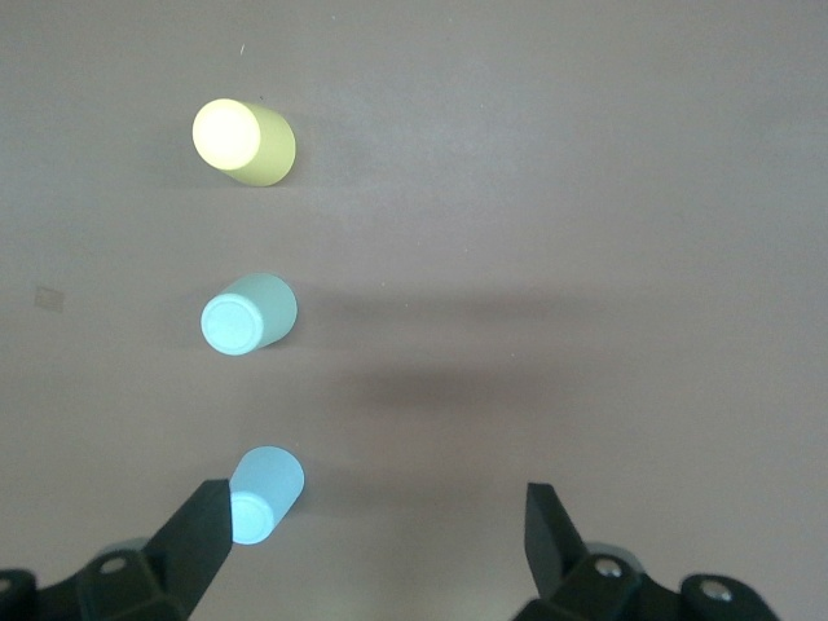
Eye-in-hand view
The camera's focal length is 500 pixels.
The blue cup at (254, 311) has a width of 2.5 inches.
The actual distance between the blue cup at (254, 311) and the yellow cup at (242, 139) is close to 5.6 inches.
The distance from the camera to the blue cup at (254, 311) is 17.2 inches.
